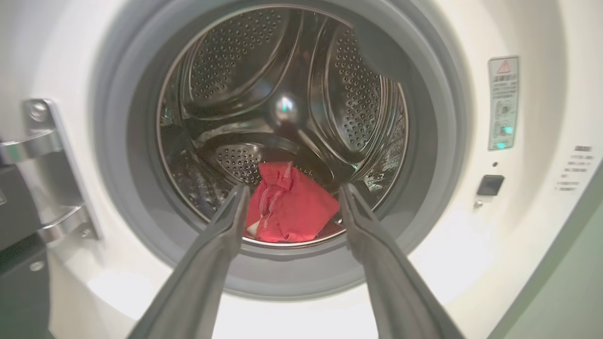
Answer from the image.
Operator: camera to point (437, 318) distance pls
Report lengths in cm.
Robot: 5.0cm
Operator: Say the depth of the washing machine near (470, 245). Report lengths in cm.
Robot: 24.8cm
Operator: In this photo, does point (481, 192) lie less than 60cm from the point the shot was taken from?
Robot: Yes
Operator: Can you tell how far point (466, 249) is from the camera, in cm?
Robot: 25.1cm
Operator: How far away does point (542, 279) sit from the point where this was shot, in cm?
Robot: 27.5cm
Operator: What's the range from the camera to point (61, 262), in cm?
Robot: 21.9cm
